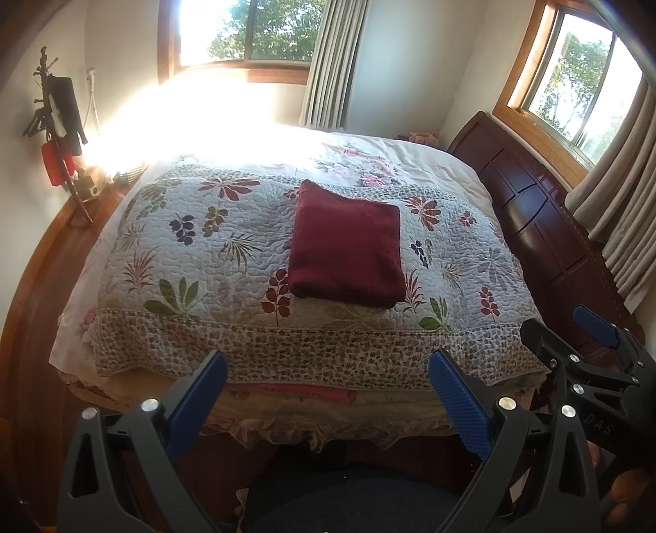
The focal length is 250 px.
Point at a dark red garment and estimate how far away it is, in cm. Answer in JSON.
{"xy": [345, 256], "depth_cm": 47.9}
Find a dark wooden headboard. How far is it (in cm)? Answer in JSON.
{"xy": [522, 195], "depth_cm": 102.8}
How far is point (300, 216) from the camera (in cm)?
51.1
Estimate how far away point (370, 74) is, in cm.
151.1
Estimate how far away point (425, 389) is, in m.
0.553
